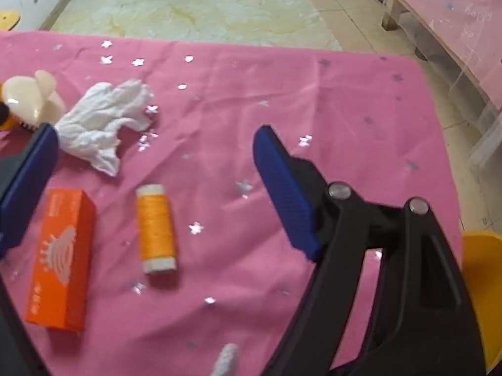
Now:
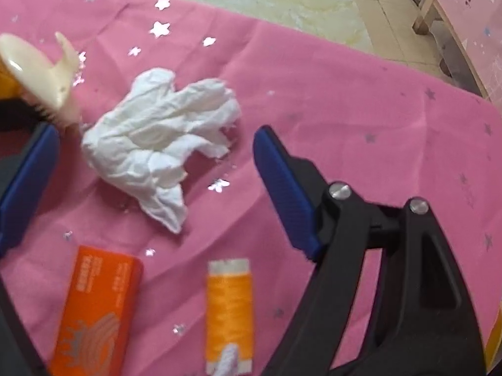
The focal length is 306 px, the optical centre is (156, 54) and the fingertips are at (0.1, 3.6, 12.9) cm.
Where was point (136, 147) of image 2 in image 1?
[85, 129]
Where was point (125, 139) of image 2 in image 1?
[77, 125]
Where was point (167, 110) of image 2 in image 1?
[103, 104]
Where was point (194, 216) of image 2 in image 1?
[127, 168]
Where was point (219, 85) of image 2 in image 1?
[136, 82]
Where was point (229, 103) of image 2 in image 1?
[143, 92]
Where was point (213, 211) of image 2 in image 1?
[140, 163]
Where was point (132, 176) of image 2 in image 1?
[82, 145]
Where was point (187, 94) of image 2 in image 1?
[116, 92]
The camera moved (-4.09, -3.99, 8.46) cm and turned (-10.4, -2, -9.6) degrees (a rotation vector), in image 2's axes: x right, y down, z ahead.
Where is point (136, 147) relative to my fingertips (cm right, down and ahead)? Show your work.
Same point in image 1: (85, 129)
Lens distortion: small
With the camera's turn undone = (85, 129) rotated by (10.4, 2, 9.6) degrees = (91, 60)
Shift in y = 60 - 147 = -87 px
Pixels from centre = 60 - 54 = 6 px
Depth = (focal length * move down - pixels from centre * move ahead) / shift = (306 * (-3.99) - 6 * 8.46) / (-87) = (-1220.94 - 50.76) / (-87) = -1271.7 / (-87) = 14.6 cm
Right of the camera: about -1.0 cm
Down from the camera: about 4.6 cm
From the fingertips = (right, down, depth) - fingertips = (-1.0, 4.6, 14.6) - (0.1, 3.6, 12.9) = (-1.1, 1.0, 1.7) cm
Between the fingers? maybe
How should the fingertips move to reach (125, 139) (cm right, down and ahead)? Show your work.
Same point in image 1: (77, 125)
Lens distortion: small
With the camera's turn undone = (77, 125) rotated by (10.4, 2, 9.6) degrees = (84, 55)
Shift in y = 55 - 139 = -84 px
Pixels from centre = 55 - 54 = 1 px
Depth = (focal length * move down - pixels from centre * move ahead) / shift = (306 * (-3.99) - 1 * 8.46) / (-84) = (-1220.94 - 8.46) / (-84) = -1229.4 / (-84) = 14.6 cm
Right of the camera = (x - centre x) * depth / focal length = (125 - 156) * 14.6 / 306 = -1.5 cm
Down from the camera = (y - centre y) * depth / focal length = (139 - 54) * 14.6 / 306 = 4.1 cm
From the fingertips = (right, down, depth) - fingertips = (-1.5, 4.1, 14.6) - (0.1, 3.6, 12.9) = (-1.6, 0.5, 1.7) cm
Between the fingers? maybe
